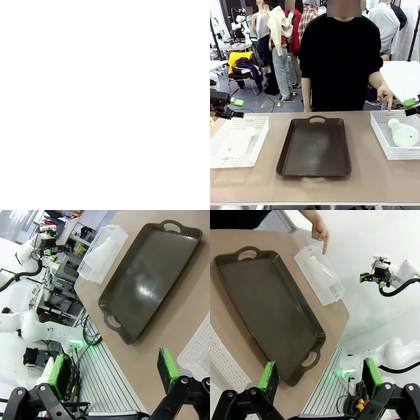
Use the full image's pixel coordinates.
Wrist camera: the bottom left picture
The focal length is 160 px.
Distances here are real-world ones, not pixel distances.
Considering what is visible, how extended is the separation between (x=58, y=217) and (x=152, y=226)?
4356 mm

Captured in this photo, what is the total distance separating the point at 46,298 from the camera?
283.9 centimetres

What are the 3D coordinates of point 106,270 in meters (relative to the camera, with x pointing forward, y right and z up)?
(0.708, 0.004, 0.201)

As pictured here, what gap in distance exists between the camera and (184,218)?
0.420 meters

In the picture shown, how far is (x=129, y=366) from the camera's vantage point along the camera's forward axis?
439 mm

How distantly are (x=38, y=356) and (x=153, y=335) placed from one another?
118.53 inches

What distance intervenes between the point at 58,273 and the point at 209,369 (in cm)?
236.2

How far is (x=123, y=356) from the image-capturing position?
1.556 feet

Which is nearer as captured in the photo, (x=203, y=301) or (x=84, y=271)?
(x=203, y=301)

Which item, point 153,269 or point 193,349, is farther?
point 153,269

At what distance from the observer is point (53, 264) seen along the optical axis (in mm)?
2311

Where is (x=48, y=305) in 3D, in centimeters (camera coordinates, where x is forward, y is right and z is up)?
(304.9, -113.5, 19.1)

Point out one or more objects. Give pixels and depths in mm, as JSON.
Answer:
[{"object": "flask", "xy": [100, 251], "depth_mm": 718}]

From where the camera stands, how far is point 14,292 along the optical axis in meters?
2.636

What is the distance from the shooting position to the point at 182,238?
407 millimetres

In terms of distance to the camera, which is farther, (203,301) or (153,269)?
(153,269)

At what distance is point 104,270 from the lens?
0.703 meters

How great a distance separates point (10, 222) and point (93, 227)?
232.8cm
